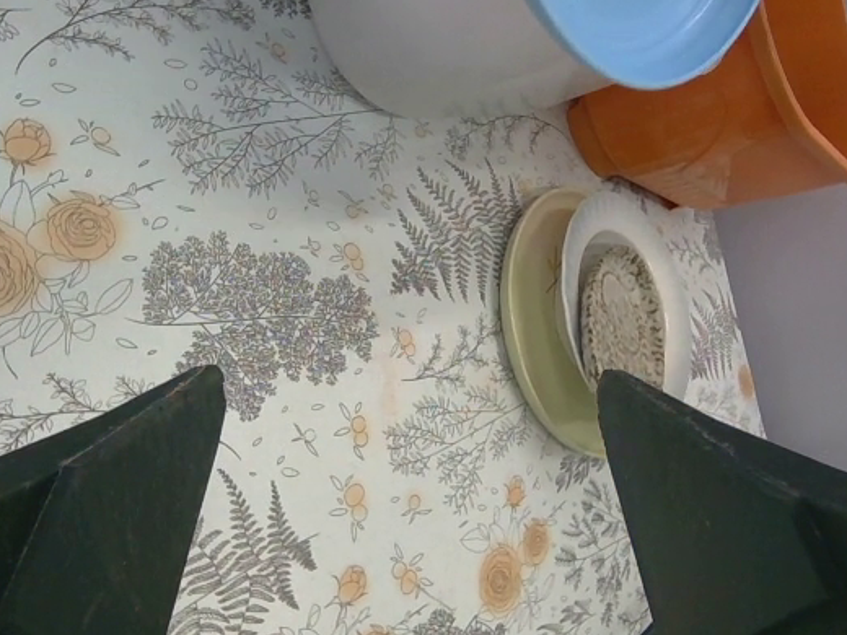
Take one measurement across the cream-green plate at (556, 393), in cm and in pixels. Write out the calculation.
True size: about 17.7 cm
Opposite edges: (539, 197), (557, 439)
Size in the image = sqrt((557 - 539)^2 + (439 - 197)^2) = 243 px
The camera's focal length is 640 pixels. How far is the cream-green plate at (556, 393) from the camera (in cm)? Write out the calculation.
Distance = focal length * true size / size in the image = 640 * 17.7 / 243 = 46.6 cm
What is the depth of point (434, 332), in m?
0.40
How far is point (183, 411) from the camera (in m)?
0.12
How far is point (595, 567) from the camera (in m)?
0.47
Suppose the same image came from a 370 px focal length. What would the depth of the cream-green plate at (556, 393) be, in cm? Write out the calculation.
Distance = focal length * true size / size in the image = 370 * 17.7 / 243 = 27.0 cm
